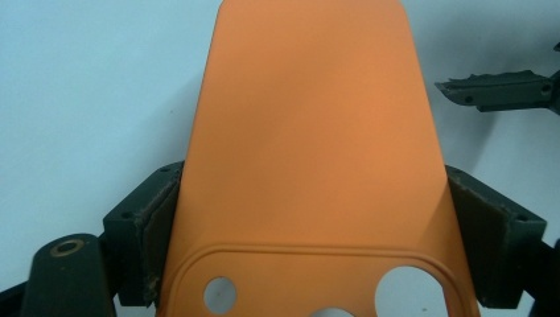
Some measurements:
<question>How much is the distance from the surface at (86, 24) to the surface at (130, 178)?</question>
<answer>12.4 centimetres</answer>
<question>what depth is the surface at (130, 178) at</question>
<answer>15.5 centimetres</answer>
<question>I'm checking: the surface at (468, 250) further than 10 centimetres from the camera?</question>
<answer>nope</answer>
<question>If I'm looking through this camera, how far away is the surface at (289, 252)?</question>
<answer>6.5 centimetres</answer>
